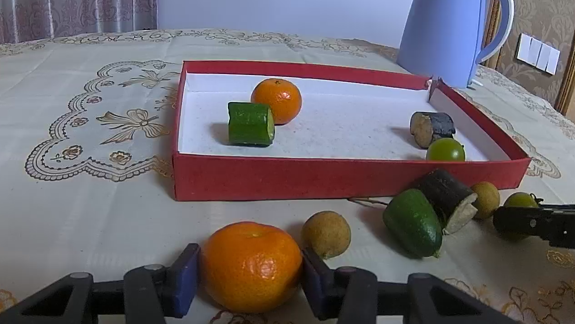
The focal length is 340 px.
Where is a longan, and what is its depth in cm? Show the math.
Position in the image: (325, 233)
Opposite edges: (305, 221), (348, 247)
Span in the image = √((348 − 305)² + (247 − 221)²) = 50 px
Real span ≈ 2.7 cm
Depth = focal length × real span ÷ span in the image = 340 × 2.7 ÷ 50 = 18.4 cm
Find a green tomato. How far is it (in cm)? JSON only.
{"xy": [446, 151], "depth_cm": 23.7}
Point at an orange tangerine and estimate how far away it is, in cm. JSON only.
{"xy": [250, 268], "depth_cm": 12.5}
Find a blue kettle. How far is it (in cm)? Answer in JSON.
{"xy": [448, 19], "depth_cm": 46.6}
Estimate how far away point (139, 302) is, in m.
0.079
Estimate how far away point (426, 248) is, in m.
0.171
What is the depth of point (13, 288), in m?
0.133
